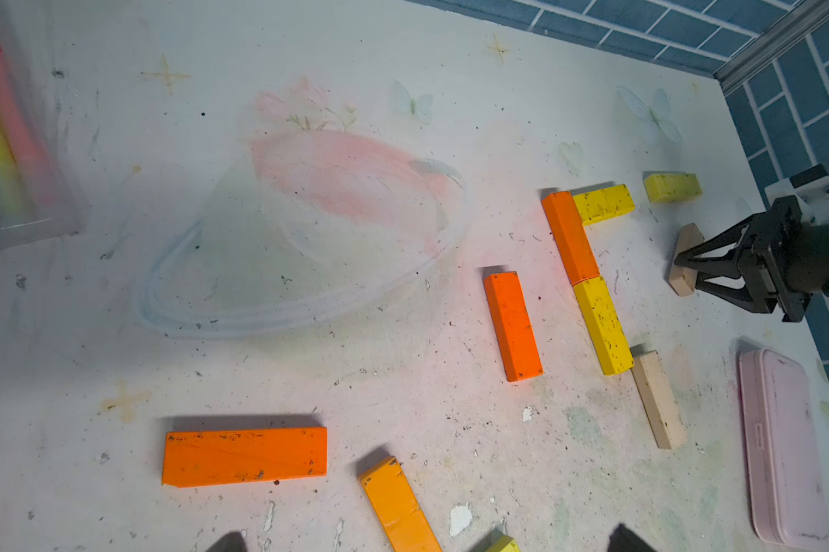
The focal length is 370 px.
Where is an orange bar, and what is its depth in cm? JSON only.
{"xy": [385, 483], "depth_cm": 24.8}
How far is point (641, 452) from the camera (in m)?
0.358
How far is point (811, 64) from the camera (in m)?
0.532
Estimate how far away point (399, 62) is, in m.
0.344
